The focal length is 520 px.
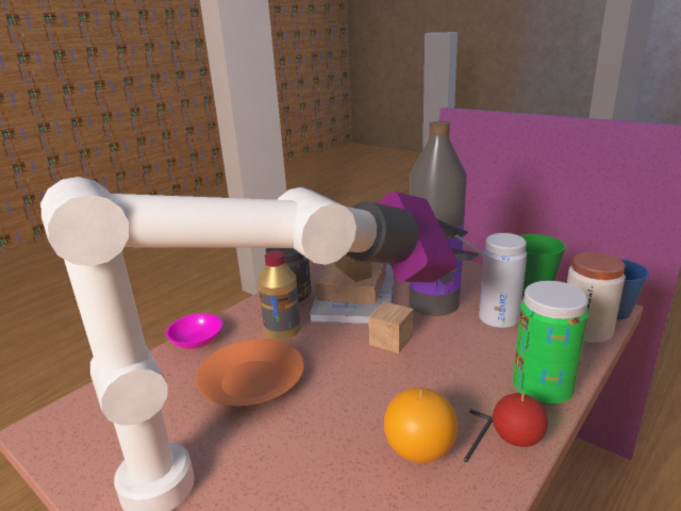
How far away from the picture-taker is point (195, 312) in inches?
85.16

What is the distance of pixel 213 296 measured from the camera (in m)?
2.28

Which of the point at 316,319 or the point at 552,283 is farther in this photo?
the point at 316,319

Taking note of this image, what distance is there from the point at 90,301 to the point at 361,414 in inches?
14.34

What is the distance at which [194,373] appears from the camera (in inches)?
29.90

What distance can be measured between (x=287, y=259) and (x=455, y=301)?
0.964 feet

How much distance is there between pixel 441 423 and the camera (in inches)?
21.85

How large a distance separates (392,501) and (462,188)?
455 millimetres

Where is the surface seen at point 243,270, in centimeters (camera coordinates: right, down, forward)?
(-42.4, 6.7, 225.3)

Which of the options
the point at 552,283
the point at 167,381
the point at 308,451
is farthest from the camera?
the point at 167,381

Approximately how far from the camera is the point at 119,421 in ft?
1.59

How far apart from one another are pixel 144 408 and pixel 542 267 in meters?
0.66

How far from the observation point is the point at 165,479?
1.773 feet

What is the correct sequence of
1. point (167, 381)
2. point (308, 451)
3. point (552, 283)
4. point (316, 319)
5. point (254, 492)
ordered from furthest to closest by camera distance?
1. point (316, 319)
2. point (167, 381)
3. point (552, 283)
4. point (308, 451)
5. point (254, 492)

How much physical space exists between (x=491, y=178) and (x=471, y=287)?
18.96 inches

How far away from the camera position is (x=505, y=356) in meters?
0.76

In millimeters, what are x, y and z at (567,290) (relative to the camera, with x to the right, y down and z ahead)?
(281, 43, 640)

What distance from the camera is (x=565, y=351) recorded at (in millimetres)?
623

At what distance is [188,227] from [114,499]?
0.33 m

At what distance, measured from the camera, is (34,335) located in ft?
6.75

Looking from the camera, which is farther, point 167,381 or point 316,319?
point 316,319

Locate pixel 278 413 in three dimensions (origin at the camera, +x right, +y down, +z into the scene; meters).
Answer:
(-0.081, 0.205, 0.673)

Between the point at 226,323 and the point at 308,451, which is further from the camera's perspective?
the point at 226,323
